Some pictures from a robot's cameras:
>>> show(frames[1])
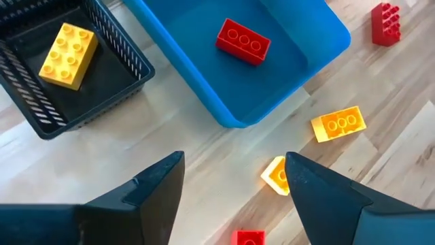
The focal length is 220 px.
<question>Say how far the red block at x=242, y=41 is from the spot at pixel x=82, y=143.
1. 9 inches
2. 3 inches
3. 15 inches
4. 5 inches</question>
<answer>1.</answer>
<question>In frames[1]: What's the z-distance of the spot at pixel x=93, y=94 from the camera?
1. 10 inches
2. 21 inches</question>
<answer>1.</answer>
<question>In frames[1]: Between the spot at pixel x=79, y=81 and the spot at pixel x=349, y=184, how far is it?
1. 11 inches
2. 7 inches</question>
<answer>1.</answer>
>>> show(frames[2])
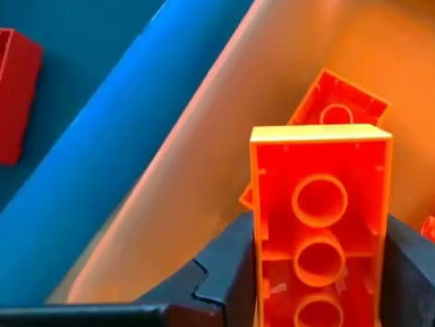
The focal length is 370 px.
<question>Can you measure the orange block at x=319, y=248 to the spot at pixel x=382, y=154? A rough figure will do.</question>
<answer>1 inch.</answer>
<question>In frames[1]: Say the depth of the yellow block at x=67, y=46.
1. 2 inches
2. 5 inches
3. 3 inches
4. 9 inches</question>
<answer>4.</answer>
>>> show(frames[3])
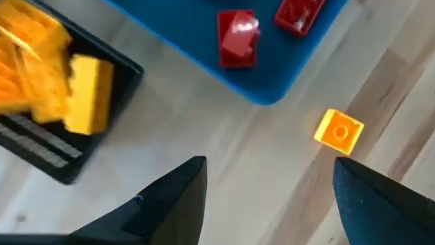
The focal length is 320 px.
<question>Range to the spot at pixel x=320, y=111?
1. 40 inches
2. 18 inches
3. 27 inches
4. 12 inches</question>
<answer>4.</answer>
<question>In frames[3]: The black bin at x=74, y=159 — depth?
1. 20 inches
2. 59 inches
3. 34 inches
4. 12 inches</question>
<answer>4.</answer>
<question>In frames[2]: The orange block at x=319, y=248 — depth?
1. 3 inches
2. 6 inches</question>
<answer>1.</answer>
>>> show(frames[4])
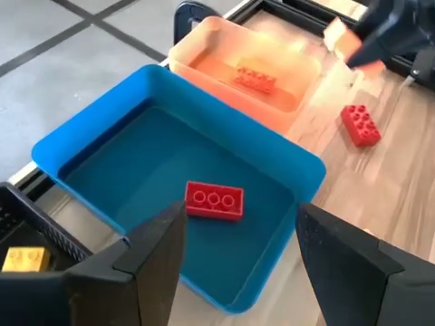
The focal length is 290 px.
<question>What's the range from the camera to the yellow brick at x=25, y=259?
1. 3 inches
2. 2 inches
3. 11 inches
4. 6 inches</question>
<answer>3.</answer>
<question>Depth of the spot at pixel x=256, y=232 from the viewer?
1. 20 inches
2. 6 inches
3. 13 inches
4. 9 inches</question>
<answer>3.</answer>
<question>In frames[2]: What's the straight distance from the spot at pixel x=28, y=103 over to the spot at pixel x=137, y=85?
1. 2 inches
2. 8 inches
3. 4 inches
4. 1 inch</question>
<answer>3.</answer>
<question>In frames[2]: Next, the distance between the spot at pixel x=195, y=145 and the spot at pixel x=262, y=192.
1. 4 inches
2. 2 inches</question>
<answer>2.</answer>
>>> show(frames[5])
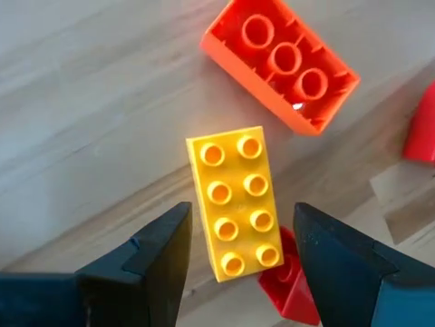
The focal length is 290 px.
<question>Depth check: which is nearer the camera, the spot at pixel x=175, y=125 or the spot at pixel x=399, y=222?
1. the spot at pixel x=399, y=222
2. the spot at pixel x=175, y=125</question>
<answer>2.</answer>
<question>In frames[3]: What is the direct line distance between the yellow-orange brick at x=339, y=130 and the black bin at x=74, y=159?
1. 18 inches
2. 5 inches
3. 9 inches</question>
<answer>3.</answer>
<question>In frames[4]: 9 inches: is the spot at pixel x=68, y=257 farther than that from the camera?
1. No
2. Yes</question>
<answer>2.</answer>
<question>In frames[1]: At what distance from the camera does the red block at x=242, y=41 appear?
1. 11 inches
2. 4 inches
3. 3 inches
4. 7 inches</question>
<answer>1.</answer>
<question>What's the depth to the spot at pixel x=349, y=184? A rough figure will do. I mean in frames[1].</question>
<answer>3 inches.</answer>
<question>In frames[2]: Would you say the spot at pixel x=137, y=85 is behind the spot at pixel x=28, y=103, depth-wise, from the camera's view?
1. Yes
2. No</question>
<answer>2.</answer>
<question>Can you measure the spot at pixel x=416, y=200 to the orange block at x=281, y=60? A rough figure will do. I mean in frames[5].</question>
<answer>5 inches.</answer>
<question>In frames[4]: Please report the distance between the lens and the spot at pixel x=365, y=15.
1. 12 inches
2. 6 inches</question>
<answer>1.</answer>
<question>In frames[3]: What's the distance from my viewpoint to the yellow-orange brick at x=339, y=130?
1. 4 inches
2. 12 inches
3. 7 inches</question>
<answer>2.</answer>
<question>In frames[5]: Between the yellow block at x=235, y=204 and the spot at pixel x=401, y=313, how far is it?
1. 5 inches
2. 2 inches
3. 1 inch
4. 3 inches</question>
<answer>4.</answer>
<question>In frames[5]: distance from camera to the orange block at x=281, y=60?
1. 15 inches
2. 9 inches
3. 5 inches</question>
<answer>3.</answer>
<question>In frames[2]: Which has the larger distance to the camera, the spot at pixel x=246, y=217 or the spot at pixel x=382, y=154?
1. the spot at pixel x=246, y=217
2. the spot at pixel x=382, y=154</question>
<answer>1.</answer>
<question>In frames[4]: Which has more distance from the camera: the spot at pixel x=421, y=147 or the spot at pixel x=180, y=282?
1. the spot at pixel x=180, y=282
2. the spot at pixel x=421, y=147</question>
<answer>2.</answer>
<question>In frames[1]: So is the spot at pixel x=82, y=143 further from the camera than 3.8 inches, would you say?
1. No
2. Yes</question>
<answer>2.</answer>
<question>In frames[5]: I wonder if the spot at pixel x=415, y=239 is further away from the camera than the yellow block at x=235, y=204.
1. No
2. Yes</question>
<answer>2.</answer>
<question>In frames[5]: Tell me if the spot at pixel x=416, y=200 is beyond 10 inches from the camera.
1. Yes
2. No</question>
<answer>2.</answer>
